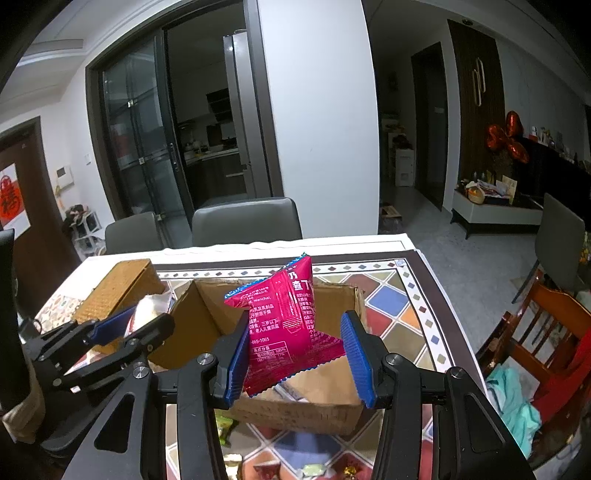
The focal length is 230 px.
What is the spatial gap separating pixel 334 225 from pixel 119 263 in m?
1.234

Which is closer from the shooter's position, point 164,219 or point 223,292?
point 223,292

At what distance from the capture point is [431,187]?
2.592 metres

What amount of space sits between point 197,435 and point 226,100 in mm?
3769

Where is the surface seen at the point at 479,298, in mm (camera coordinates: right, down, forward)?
(1267, 313, 1210)

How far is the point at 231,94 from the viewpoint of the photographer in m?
1.230

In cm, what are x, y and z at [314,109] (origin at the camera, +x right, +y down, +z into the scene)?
(8.8, -79.5, 107.2)

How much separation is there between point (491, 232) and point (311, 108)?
2288 mm

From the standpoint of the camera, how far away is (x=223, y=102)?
109.45 inches

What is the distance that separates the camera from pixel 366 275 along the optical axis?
19.70 inches

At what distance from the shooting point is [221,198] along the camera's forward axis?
3.288 m

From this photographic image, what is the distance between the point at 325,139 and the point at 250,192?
742 mm

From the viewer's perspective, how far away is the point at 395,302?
418 mm

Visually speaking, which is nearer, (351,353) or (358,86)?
(351,353)

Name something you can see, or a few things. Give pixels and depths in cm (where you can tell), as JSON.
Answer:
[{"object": "open cardboard box", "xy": [200, 314], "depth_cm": 30.9}, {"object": "red wooden chair", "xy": [559, 306]}, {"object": "woven lidded basket", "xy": [118, 288], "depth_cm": 40.1}, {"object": "magenta snack bag", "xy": [288, 325], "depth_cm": 10.5}]

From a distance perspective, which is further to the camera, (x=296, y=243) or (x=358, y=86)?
(x=358, y=86)

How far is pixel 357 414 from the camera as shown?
0.160 m

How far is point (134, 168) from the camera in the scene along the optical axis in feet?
4.608
